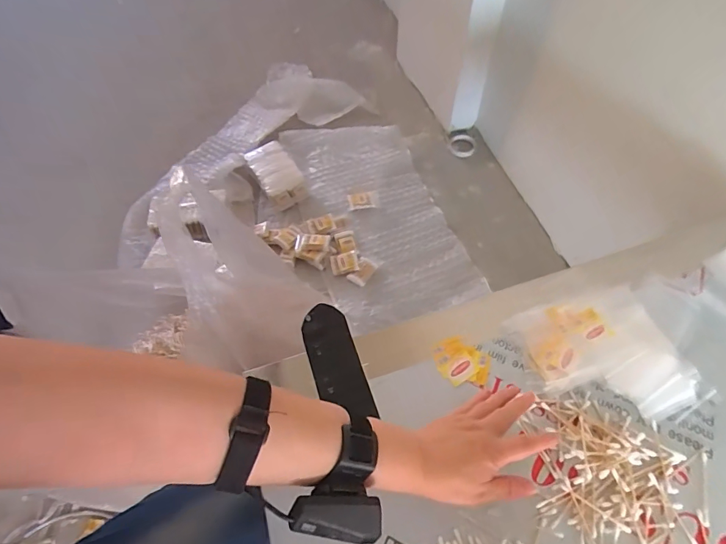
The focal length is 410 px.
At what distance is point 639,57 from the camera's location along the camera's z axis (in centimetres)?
90.5

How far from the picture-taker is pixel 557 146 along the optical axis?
3.653 ft

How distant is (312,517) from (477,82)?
4.094 ft

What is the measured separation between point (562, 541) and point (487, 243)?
2.715 ft

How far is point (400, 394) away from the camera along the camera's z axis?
48.9 cm

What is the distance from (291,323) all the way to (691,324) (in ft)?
1.691

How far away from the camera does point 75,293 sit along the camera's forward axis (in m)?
0.614

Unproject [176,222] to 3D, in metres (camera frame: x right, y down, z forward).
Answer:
(-0.203, -0.054, 0.449)

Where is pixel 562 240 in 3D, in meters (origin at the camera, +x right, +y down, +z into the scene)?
(0.551, -0.087, 1.143)

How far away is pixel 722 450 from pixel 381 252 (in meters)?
0.791

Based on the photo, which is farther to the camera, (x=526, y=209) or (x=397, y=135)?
(x=397, y=135)

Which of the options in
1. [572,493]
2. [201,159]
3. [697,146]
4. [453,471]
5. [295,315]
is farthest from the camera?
[201,159]

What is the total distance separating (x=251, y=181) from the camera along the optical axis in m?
1.265

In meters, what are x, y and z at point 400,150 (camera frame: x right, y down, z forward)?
(0.117, -0.384, 1.301)

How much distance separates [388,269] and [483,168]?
47.6cm

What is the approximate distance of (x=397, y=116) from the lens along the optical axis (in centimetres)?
142.3

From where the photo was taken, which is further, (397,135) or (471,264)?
(397,135)

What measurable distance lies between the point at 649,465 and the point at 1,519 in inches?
42.64

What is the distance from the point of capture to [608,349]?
492 millimetres

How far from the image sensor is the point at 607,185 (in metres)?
1.046

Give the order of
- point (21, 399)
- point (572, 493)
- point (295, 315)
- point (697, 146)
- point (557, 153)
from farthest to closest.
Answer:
point (557, 153), point (697, 146), point (295, 315), point (572, 493), point (21, 399)

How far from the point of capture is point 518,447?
0.405m
